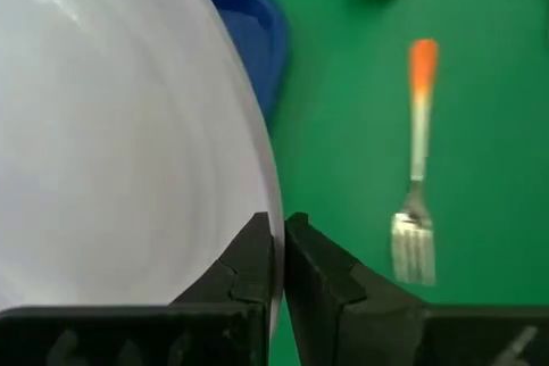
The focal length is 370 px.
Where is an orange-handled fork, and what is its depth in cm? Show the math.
Location: (413, 235)
Edge pixels: (412, 282), (415, 41)
Apparent span = √((415 − 412)² + (282 − 41)²) = 241 px
True span ≈ 20.5 cm
Depth = focal length × true span ÷ apparent span = 370 × 20.5 ÷ 241 = 31.5 cm
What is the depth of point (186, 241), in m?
0.136
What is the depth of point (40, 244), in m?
0.158
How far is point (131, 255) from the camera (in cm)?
14.6
